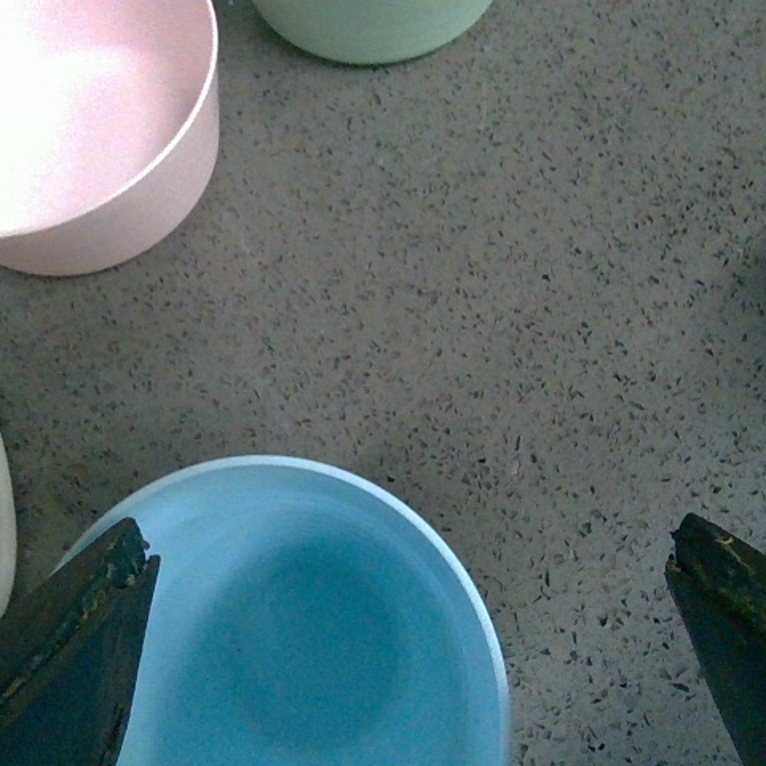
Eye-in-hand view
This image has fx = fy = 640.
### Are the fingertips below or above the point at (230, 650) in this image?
Above.

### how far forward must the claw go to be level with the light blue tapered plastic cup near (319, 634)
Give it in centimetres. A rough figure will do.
4 cm.

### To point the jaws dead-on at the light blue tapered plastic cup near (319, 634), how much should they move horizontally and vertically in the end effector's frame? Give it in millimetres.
14 mm to the left; 77 mm down.

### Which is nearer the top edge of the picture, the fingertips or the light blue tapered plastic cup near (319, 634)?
The fingertips.

